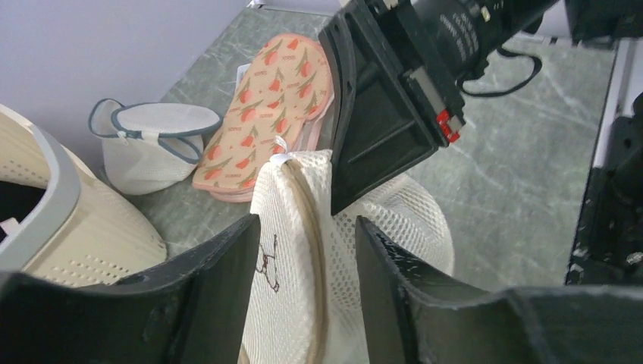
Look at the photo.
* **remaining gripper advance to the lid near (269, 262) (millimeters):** 10
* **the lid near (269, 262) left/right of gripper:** left
